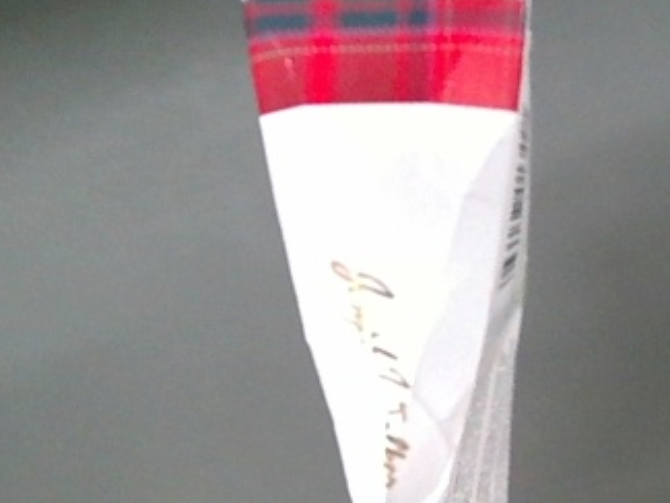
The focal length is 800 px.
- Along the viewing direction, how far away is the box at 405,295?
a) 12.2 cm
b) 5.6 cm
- a
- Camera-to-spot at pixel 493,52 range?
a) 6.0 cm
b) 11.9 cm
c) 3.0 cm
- b
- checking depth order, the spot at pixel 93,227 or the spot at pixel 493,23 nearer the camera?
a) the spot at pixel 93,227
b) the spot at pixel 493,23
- b
